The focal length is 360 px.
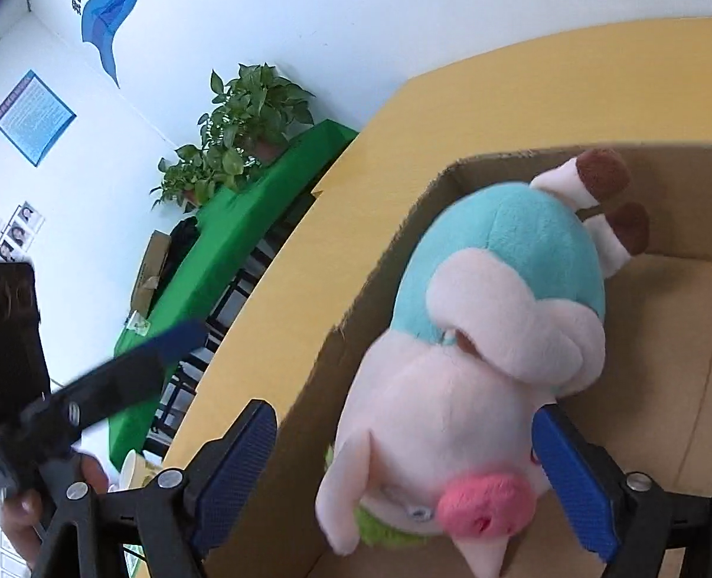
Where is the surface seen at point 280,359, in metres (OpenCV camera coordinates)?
(-0.078, 0.070, 0.358)

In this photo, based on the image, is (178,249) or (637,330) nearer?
(637,330)

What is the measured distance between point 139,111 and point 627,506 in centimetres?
244.5

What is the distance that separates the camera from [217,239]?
3.262 ft

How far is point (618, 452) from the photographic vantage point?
0.112 meters

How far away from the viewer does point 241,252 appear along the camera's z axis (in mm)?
938

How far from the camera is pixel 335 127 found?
3.402ft

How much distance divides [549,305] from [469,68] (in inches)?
23.30

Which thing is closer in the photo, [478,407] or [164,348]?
[478,407]

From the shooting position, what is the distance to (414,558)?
5.70 inches

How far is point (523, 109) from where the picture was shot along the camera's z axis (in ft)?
1.104

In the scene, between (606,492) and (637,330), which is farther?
(637,330)

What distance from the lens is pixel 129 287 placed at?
1924mm

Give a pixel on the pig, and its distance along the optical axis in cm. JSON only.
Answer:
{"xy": [470, 366], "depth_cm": 10.5}

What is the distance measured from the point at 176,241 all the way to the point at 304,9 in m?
0.941

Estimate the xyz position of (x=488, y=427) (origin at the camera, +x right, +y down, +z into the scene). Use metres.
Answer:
(0.040, 0.043, 0.100)

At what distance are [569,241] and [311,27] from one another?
0.923 metres

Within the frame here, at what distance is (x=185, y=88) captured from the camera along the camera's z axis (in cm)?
126.7
